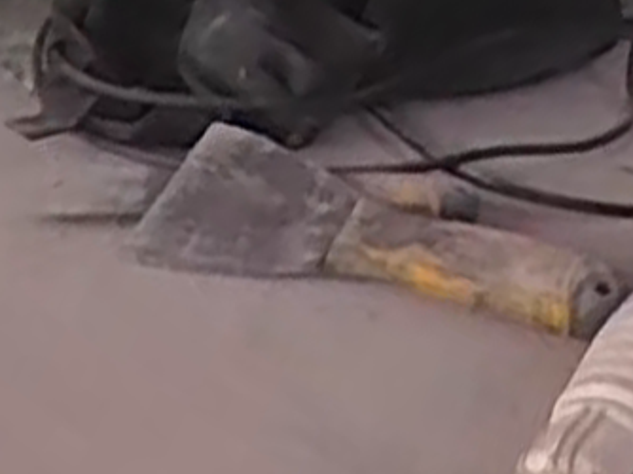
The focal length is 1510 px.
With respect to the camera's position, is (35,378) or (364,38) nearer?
(35,378)

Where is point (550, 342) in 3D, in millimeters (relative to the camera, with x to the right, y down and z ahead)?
(78, 35, 505)

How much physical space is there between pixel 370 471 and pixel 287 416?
38 mm

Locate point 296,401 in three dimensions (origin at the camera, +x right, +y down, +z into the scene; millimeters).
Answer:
(-6, 52, 484)

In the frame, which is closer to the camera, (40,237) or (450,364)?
(450,364)

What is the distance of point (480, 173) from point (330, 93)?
0.249ft

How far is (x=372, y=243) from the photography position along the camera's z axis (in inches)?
21.16

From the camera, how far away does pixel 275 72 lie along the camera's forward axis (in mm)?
636

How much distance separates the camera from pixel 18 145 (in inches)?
25.22

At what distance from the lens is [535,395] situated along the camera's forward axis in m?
0.482

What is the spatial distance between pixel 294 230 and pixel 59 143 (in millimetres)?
146

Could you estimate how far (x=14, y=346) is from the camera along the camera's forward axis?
51.1 centimetres

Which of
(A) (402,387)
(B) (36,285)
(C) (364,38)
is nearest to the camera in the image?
(A) (402,387)

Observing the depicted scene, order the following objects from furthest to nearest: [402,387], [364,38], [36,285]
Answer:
[364,38] → [36,285] → [402,387]

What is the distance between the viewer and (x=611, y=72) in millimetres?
743

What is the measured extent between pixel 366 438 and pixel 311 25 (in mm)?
219

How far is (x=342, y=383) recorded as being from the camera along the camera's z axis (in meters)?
0.490

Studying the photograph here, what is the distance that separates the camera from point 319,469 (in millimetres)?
454

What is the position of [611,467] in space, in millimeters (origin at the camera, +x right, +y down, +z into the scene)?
(77, 60, 394)

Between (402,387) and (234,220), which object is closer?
(402,387)

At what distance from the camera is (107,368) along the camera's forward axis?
0.503m

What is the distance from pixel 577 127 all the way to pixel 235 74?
17.3 cm

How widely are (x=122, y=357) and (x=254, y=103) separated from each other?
0.171 meters
